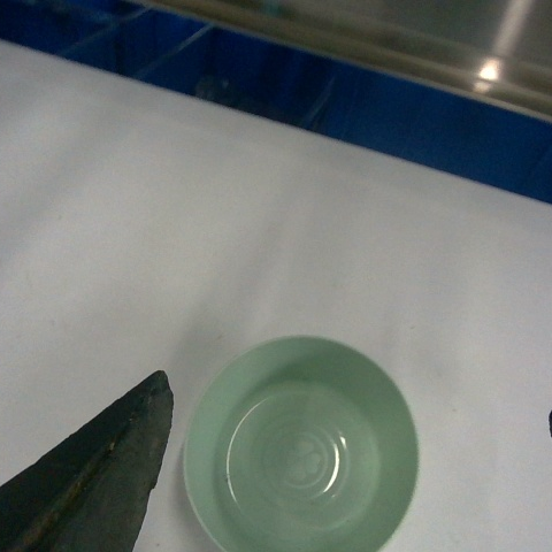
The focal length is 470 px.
fingertip approach distance the green bowl at (303, 453) - 11 cm
in-plane offset from the gripper axis to the green bowl at (303, 453) - 2 cm left, 15 cm down
